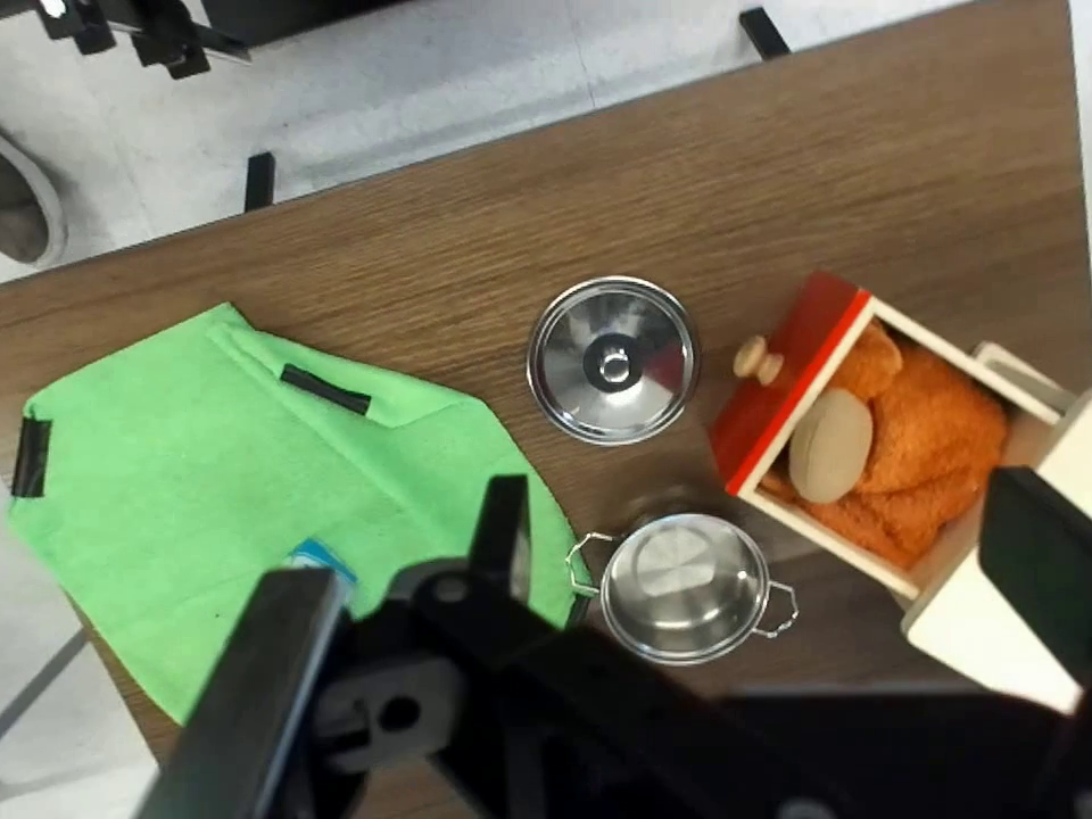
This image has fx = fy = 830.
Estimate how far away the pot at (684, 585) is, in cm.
53.3
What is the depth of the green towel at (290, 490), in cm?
47.3
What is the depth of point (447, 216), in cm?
44.0
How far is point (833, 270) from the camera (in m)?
0.463
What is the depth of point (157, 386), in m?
0.452
